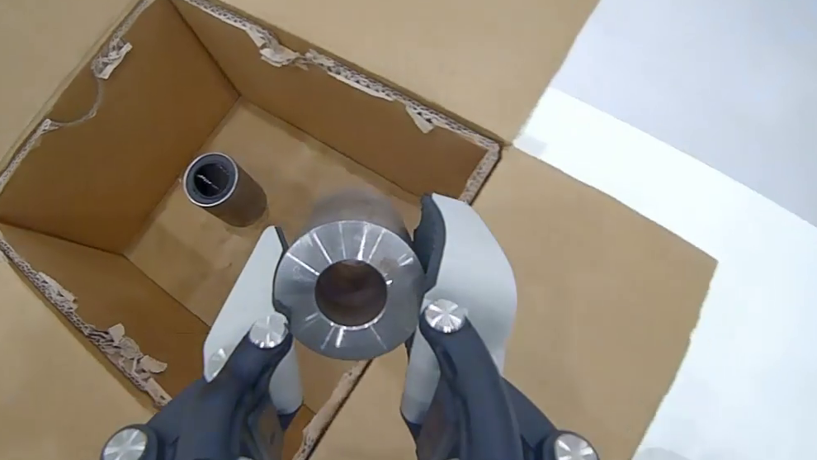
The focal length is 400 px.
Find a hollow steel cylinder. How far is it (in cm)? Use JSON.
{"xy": [344, 298], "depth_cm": 9.8}
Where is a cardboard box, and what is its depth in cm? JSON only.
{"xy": [361, 1], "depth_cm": 25.1}
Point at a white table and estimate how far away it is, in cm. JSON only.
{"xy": [757, 305], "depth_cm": 31.3}
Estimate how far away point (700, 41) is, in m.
1.04
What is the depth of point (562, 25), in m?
0.22
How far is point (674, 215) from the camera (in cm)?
34.7
